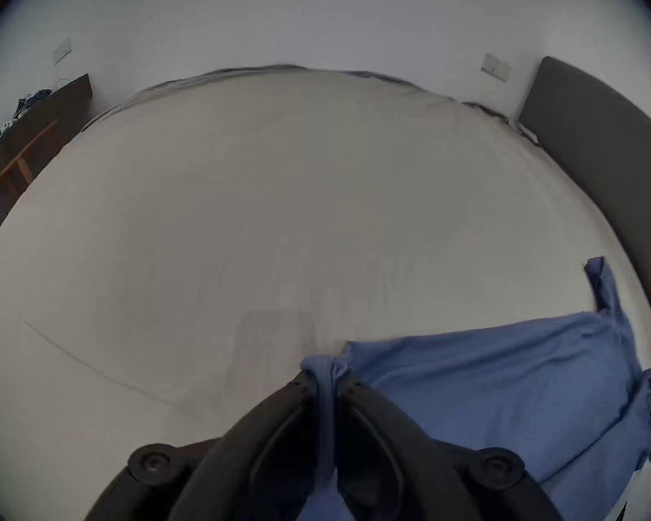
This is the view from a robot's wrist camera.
Has the spot at pixel (305, 386) got more than 20cm of space between it and the camera?
Options: No | Yes
No
i need the depth for the spot at pixel (204, 270)
Options: 17.2cm | 4.4cm | 10.9cm | 7.0cm
17.2cm
depth of the spot at pixel (360, 329)
Options: 50.6cm | 90.9cm | 15.7cm | 28.2cm
15.7cm
Looking at this photo, what's the depth of the spot at pixel (187, 128)?
Options: 18.9cm | 34.1cm
34.1cm
What is the depth value of the spot at pixel (290, 99)?
Options: 78.4cm | 138.0cm | 242.9cm | 44.5cm
44.5cm
Say how far the spot at pixel (204, 270) is from the spot at pixel (187, 128).
Options: 21.5cm | 13.4cm | 34.4cm
34.4cm
